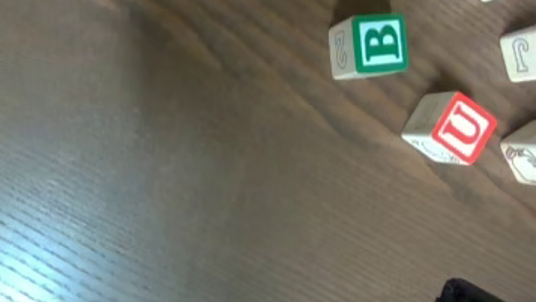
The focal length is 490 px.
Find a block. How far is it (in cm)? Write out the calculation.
Pixel: (449, 126)
Edges: (417, 106), (482, 150)
Apparent size = √((482 - 417)² + (150 - 106)²) = 78 px
True size ≈ 4.1 cm
Depth = focal length · true size / apparent size = 490 · 4.1 / 78 = 25.8 cm
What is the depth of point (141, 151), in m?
0.268
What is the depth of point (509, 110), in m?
0.300
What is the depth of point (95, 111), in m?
0.264
